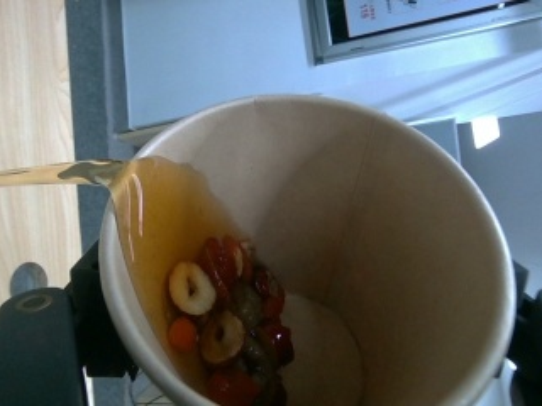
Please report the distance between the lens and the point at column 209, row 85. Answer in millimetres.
Looks like 1508 millimetres.
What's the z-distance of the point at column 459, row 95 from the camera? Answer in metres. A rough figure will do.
About 1.68 metres from the camera.
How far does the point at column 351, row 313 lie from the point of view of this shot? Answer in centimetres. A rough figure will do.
Depth: 14 centimetres.
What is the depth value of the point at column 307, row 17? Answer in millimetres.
That's 1438 millimetres.
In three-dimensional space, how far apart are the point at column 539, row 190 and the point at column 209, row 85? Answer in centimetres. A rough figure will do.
roughly 190 centimetres
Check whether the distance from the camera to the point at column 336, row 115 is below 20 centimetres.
yes
